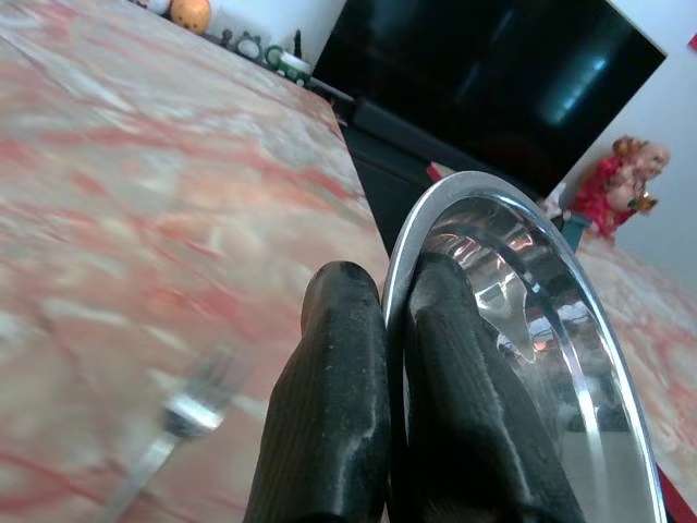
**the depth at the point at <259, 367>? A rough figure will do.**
26 cm

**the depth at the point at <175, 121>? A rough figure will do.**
45 cm

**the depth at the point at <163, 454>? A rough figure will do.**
19 cm

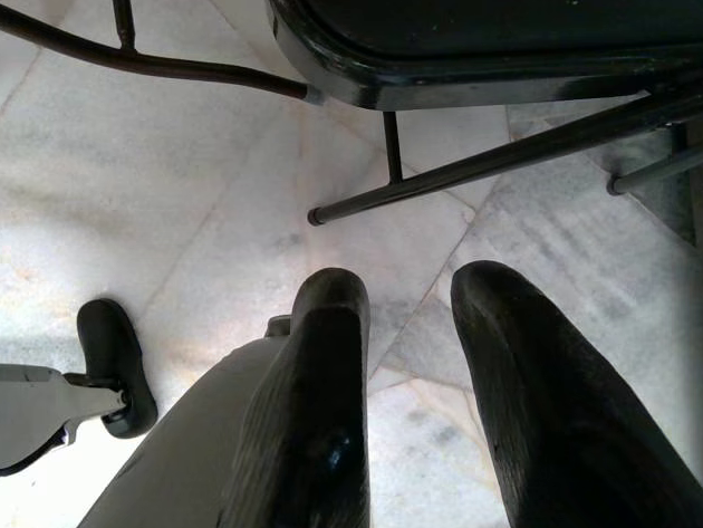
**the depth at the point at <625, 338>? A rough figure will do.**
69 cm

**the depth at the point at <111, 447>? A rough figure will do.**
61 cm

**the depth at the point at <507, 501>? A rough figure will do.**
8 cm

